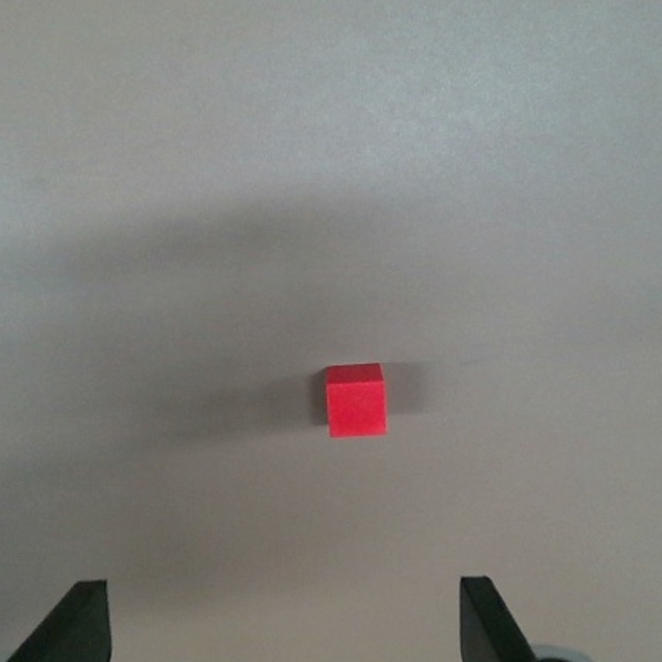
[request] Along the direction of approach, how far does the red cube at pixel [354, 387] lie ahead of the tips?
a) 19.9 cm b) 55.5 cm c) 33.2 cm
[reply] a) 19.9 cm
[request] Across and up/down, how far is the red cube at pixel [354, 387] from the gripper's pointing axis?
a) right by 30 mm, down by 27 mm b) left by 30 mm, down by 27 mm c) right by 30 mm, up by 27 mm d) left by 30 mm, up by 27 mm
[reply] c) right by 30 mm, up by 27 mm
